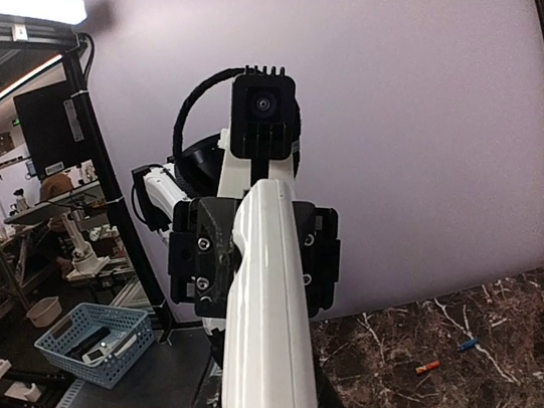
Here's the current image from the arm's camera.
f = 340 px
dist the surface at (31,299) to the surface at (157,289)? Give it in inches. 121.9 inches.
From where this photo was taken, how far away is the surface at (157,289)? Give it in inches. 31.4 inches.
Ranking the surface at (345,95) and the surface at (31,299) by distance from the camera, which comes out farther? The surface at (31,299).
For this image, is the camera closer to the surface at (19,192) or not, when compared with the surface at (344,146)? Nope.
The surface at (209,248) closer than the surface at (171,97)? Yep.
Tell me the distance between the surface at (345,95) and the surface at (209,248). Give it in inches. 20.6 inches.
